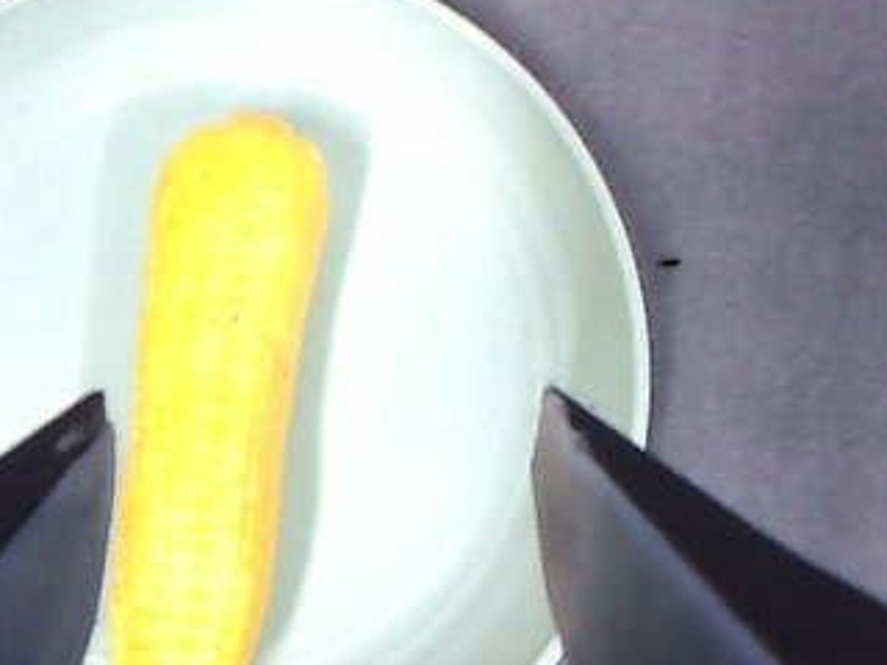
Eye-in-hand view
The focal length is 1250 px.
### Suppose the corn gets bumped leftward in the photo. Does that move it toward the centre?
no

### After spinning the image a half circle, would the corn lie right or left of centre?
right

